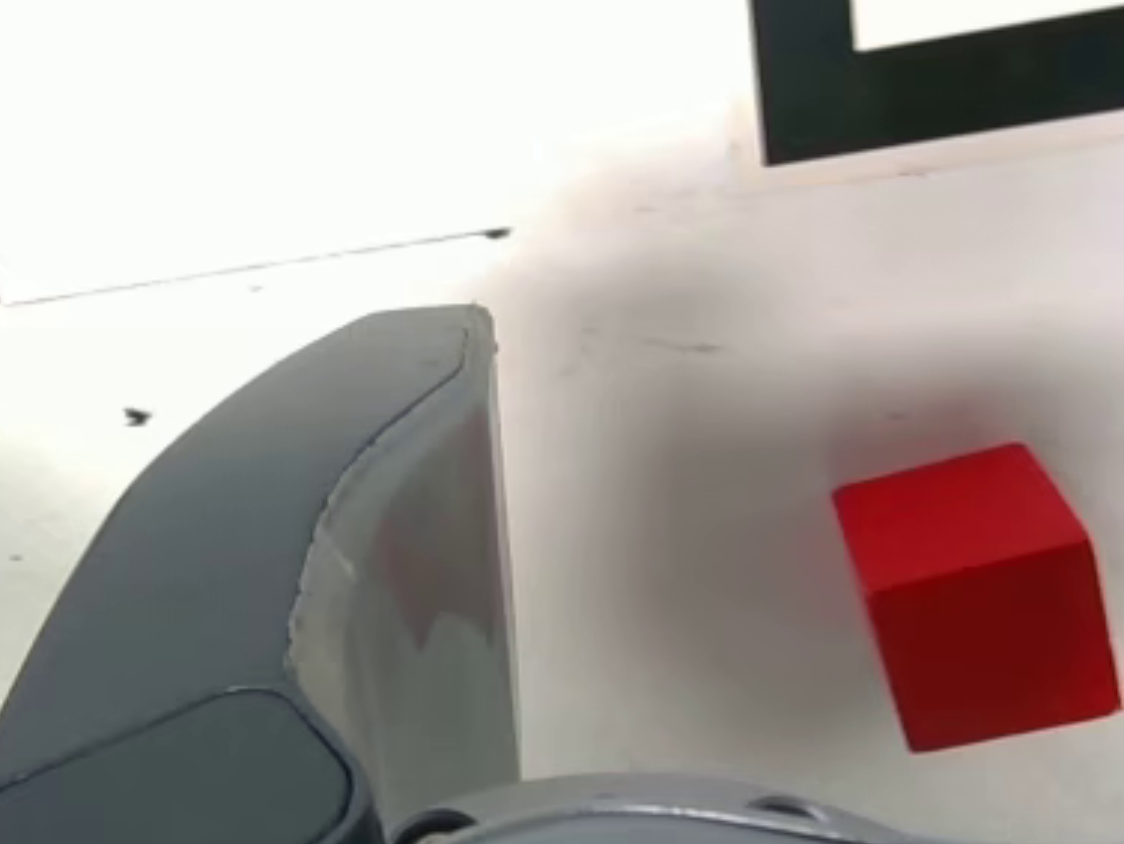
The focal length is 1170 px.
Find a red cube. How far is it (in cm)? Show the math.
Pixel: (973, 556)
Endpoints: (947, 463), (1014, 732)
Apparent span = √((1014 − 947)² + (732 − 463)²) = 277 px
Real span ≈ 5.3 cm
Depth = focal length × real span ÷ apparent span = 1170 × 5.3 ÷ 277 = 22.4 cm
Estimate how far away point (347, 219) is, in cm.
23.2
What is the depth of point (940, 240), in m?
0.222
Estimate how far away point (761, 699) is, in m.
0.270
